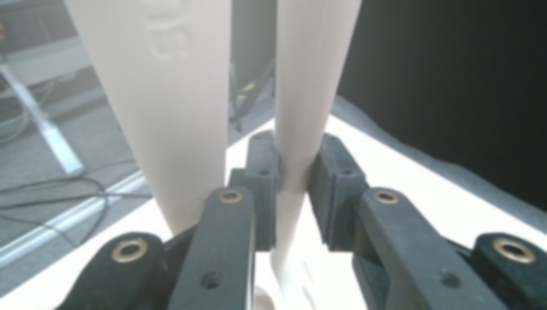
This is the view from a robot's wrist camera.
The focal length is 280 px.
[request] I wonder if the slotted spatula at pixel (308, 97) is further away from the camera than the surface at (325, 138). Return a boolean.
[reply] False
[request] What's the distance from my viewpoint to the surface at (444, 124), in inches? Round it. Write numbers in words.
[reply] Forty-nine inches.
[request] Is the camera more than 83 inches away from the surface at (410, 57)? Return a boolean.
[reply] False
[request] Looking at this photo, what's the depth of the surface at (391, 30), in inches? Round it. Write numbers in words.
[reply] Forty-six inches.
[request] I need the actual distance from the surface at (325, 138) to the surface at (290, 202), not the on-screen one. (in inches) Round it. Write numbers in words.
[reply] One inch.
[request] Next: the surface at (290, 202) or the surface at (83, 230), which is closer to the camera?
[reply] The surface at (290, 202).
